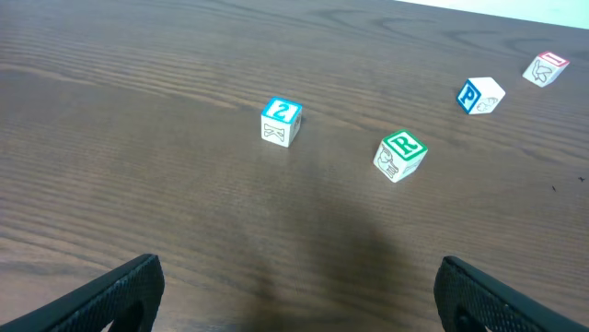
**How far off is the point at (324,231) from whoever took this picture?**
23.2 cm

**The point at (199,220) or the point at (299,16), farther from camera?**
the point at (299,16)

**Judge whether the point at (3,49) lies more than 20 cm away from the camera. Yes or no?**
yes

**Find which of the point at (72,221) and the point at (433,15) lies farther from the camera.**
the point at (433,15)

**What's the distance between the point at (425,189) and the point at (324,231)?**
10.3 cm

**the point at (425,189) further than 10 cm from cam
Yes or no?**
yes

